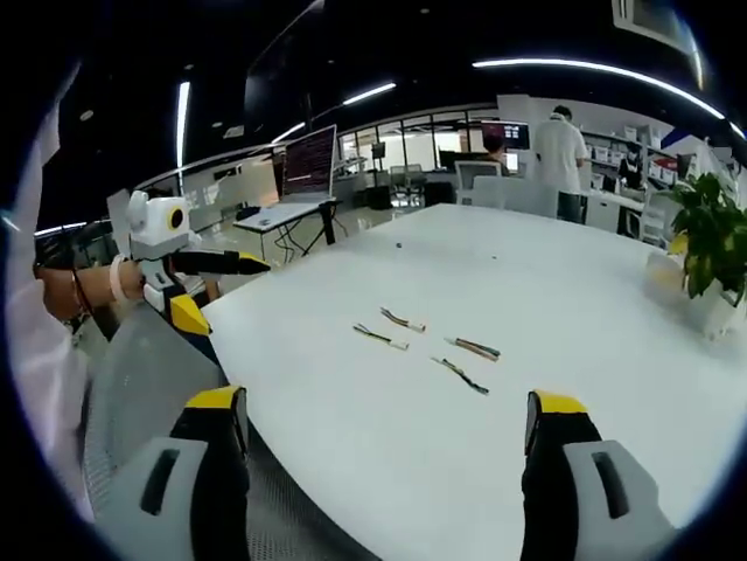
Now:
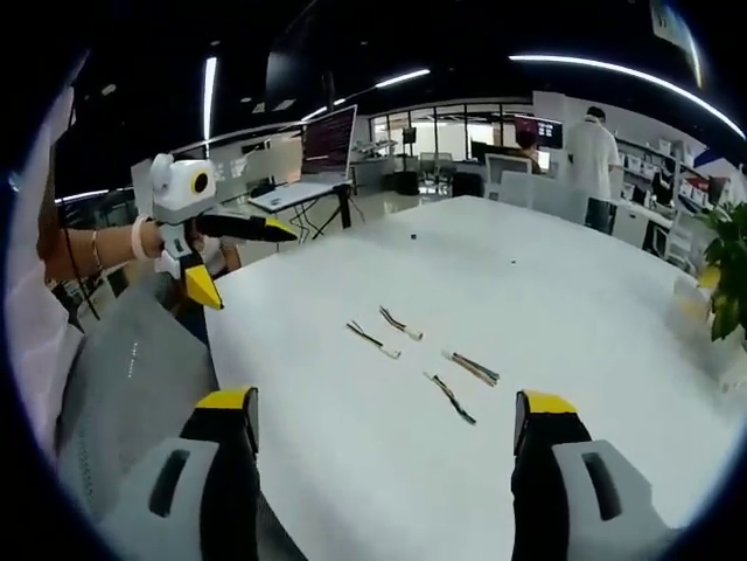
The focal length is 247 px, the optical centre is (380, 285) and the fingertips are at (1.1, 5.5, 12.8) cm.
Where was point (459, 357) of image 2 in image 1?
[462, 341]
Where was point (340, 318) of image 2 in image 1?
[344, 323]
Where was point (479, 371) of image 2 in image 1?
[482, 350]
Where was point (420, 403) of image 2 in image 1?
[431, 383]
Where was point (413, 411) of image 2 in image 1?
[429, 391]
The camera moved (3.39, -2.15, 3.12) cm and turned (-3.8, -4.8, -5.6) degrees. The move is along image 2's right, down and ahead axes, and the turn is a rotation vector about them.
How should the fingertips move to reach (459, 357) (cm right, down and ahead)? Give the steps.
Match in image 1: (462, 341)
Lens distortion: small
Corrected for the turn = (462, 341) rotated by (3.8, 4.8, 5.6) degrees = (479, 334)
Parallax in y = 334 − 357 = -23 px
Pixels from centre = 334 − 285 = 49 px
Depth = (focal length × move down − pixels from centre × move ahead) / parallax = (247 × (-2.15) − 49 × 3.12) / (-23) = (-531.05 − 152.88) / (-23) = -683.93 / (-23) = 29.7 cm
Right of the camera ≈ 10.2 cm
Down from the camera ≈ 9.3 cm
From the fingertips = (right, down, depth) − fingertips = (10.2, 9.3, 29.7) − (1.1, 5.5, 12.8) = (9.1, 3.8, 16.9) cm
Between the fingers? no
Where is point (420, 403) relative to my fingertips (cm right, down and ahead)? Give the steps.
Match in image 1: (431, 383)
Lens distortion: too large to triangulate
Depth by eye ≈ 24.3 cm
Right of the camera ≈ 4.3 cm
Down from the camera ≈ 12.8 cm
From the fingertips = (right, down, depth) − fingertips = (4.3, 12.8, 24.3) − (1.1, 5.5, 12.8) = (3.2, 7.3, 11.5) cm
Between the fingers? no
